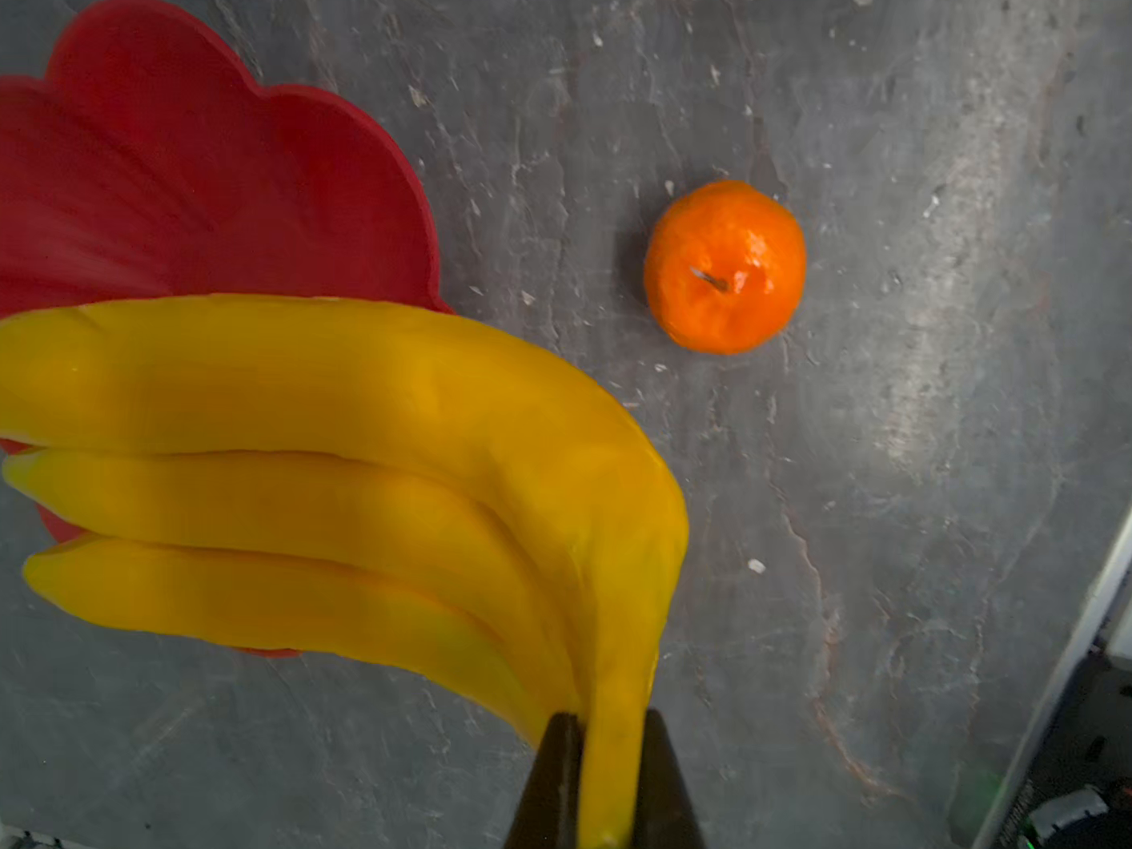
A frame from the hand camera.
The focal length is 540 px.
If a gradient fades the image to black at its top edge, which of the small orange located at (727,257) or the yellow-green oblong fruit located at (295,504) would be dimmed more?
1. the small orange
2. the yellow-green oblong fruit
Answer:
1. the small orange
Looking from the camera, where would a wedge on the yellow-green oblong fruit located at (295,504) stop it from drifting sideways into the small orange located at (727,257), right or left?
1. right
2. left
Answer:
1. right
